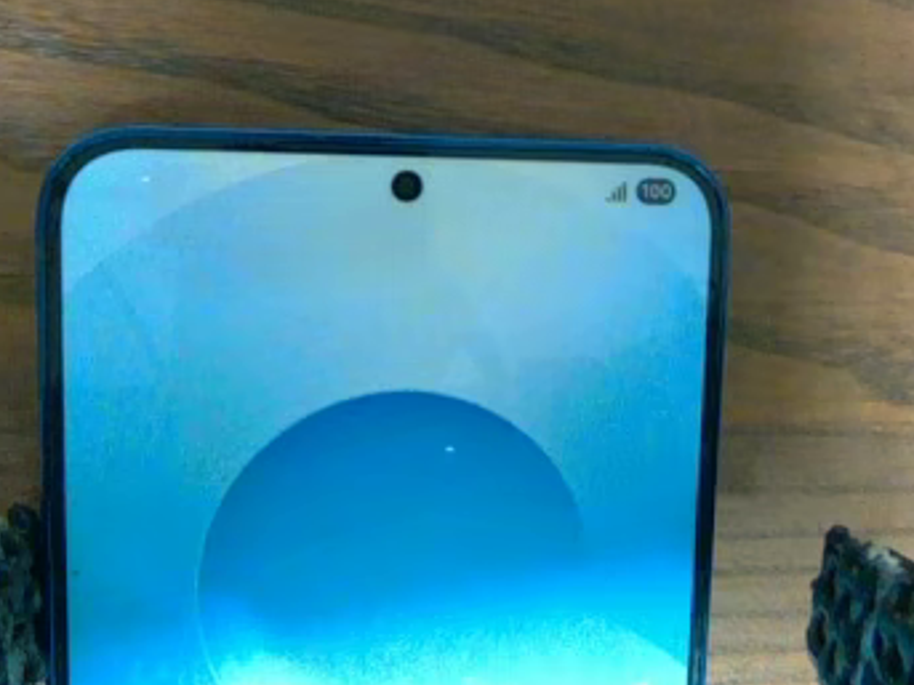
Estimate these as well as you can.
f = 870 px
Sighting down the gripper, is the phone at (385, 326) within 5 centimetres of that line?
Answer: yes
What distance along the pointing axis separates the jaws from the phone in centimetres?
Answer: approx. 1 centimetre
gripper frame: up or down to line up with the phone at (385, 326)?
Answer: up
